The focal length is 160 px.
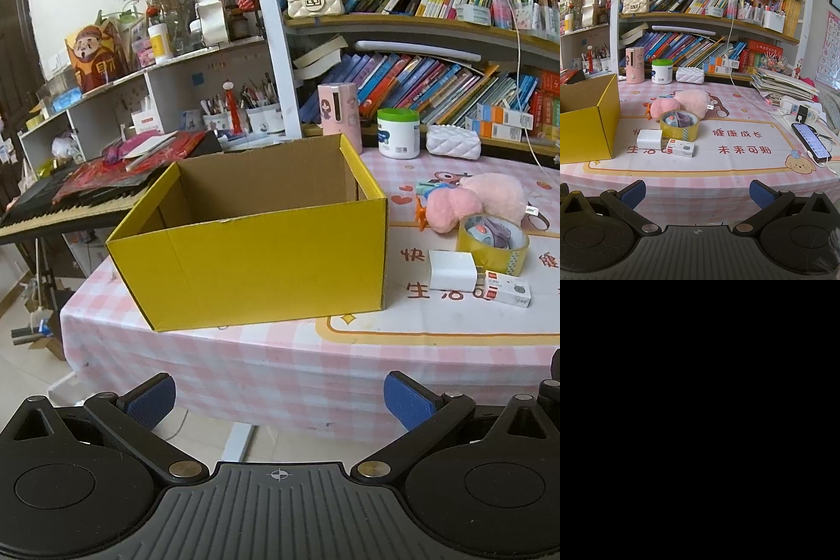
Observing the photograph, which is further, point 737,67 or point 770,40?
point 770,40

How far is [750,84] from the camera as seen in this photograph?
0.765m

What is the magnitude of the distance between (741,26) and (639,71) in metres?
0.558

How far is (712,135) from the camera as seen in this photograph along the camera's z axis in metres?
0.392

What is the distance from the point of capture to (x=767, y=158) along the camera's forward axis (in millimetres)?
350

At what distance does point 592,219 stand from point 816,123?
27.67 inches

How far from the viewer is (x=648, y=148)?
0.324 meters

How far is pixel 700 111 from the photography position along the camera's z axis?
420 mm

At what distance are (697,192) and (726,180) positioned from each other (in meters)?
0.057

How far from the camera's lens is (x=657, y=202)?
283mm

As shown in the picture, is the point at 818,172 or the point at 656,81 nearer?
the point at 818,172

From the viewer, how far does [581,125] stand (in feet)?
0.733

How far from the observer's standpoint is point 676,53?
72.1 cm

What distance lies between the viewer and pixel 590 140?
0.247 m

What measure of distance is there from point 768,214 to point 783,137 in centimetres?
42.7

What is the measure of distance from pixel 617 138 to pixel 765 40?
1019 millimetres

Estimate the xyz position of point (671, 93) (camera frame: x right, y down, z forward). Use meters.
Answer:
(-0.104, -0.173, 0.577)

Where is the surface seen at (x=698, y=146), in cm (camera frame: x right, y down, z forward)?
(-0.3, 1.4, 35.5)

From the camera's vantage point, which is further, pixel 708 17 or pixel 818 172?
pixel 708 17

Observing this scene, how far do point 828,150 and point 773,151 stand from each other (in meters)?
0.220

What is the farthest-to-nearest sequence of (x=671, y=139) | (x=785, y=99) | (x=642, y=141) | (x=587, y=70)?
(x=587, y=70) > (x=785, y=99) > (x=671, y=139) > (x=642, y=141)

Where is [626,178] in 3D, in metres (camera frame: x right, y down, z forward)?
(-0.131, 0.069, 0.260)

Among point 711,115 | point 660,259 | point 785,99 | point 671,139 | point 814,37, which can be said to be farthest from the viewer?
point 814,37
